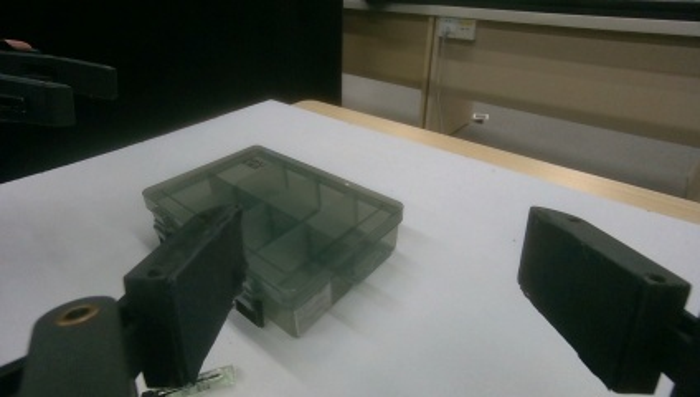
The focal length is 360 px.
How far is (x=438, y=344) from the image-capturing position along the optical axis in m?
0.24

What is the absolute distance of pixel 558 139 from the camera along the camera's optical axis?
7.222 ft

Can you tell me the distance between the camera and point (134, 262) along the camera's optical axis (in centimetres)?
31.3

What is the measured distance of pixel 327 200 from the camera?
0.36 meters

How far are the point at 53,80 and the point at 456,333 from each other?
0.34 m

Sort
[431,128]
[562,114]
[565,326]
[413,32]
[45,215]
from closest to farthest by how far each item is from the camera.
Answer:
[565,326]
[45,215]
[562,114]
[413,32]
[431,128]

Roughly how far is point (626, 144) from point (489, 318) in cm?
244.8

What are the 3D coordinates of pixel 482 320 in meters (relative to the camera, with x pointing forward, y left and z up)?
(0.258, -0.096, -0.088)

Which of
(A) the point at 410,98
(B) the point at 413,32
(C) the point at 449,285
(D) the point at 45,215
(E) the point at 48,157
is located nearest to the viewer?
(C) the point at 449,285

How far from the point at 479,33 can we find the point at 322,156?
145.9cm

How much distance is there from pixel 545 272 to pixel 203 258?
80mm

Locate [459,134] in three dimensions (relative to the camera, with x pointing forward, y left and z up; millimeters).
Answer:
(2295, -707, 405)

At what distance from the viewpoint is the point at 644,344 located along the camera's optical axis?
66 mm

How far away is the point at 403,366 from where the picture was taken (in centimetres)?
22.9

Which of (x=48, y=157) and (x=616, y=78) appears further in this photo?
(x=616, y=78)

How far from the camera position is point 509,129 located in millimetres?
2351

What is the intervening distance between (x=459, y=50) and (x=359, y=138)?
1422mm

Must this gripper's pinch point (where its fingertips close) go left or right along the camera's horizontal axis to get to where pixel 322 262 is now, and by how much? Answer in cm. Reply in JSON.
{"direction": "left", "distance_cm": 2.7}

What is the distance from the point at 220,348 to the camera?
0.24 meters

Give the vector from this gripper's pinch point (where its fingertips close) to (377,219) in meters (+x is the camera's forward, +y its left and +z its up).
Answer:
(0.183, -0.014, -0.011)

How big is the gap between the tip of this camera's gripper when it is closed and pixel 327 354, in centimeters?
16.0

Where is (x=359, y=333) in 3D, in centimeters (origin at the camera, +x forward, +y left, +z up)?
(25.1, -0.7, -9.4)

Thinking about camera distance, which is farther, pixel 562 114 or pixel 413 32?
pixel 413 32

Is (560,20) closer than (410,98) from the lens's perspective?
Yes

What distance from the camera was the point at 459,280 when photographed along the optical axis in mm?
292

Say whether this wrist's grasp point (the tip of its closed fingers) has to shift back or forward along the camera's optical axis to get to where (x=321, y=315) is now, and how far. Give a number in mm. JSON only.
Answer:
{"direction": "forward", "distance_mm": 147}

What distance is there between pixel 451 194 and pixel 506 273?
0.415ft
